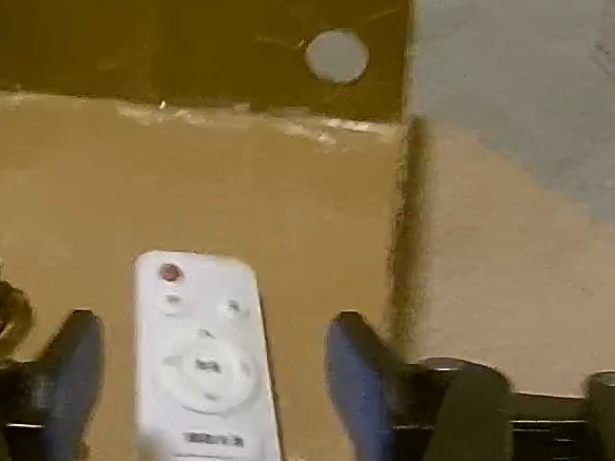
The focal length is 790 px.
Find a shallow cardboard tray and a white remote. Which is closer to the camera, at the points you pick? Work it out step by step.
Shallow cardboard tray: pixel (175, 34), depth ≈ 31.9 cm
White remote: pixel (212, 392), depth ≈ 21.4 cm
Comparison: 21.4 < 31.9
Closer: white remote
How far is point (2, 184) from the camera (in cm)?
31.2
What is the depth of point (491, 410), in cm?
8.3
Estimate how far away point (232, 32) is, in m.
0.313
